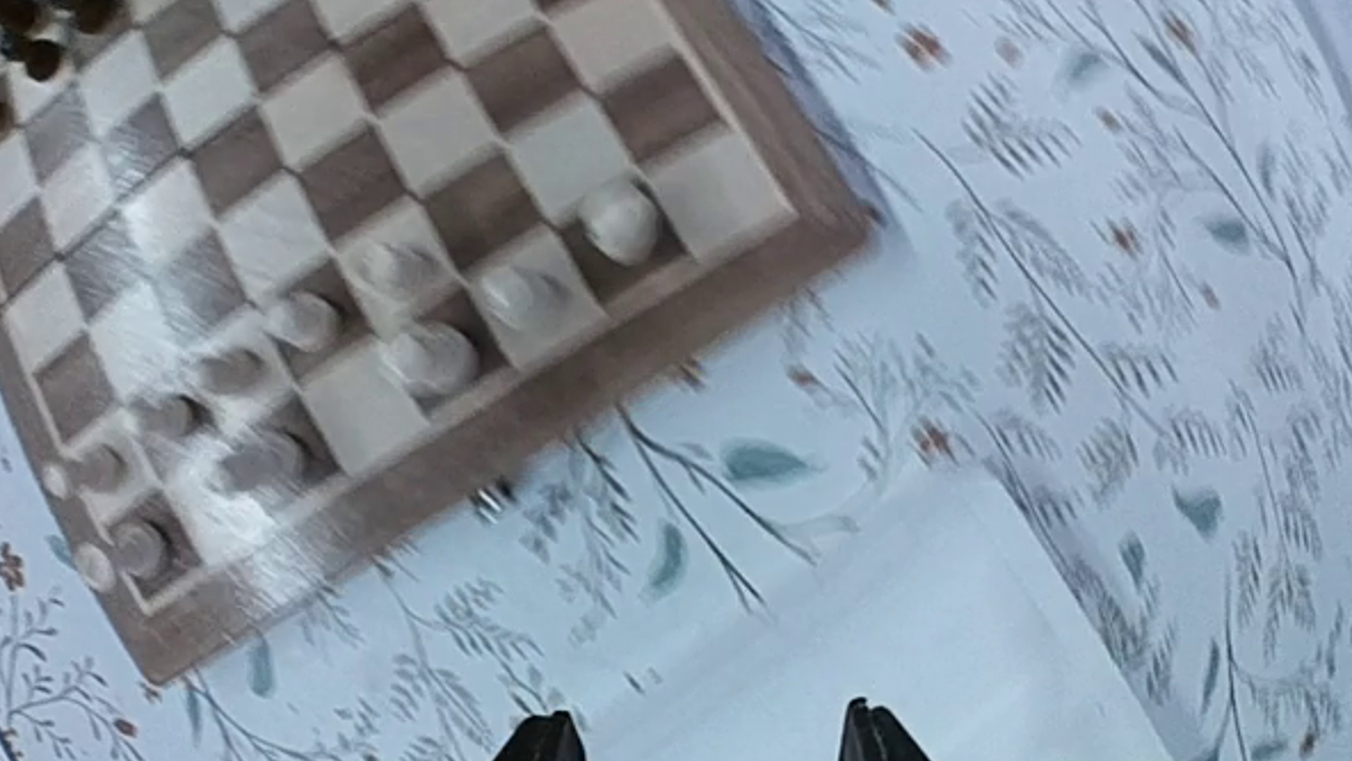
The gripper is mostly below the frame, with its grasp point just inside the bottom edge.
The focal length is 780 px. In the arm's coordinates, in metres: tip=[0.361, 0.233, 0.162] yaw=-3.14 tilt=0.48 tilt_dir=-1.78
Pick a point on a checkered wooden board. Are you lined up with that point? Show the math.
Checkered wooden board: at (471, 33)
Where the gripper would land: (649, 525)
Gap right in the image ≈ -0.054 m
Gap up in the image ≈ 0.154 m
Image right, in the arm's axes = (cos(yaw), sin(yaw)) = (cos(-3.14), sin(-3.14)) = (-1.000, -0.002)
Image up, in the arm's axes = (-sin(yaw), cos(yaw)) = (0.002, -1.000)
Move = gap right × image right + gap up × image up = -0.054 × (-1.000, -0.002) + 0.154 × (0.002, -1.000) = (0.054, -0.154) m
New position = tip + move = (0.361, 0.233) + (0.054, -0.154) = (0.415, 0.079) m
Distance to move = √(0.054² + (-0.154)²) = 0.163 m
Lined up (within 0.02 m)? 0.163 ≥ 0.02, so no
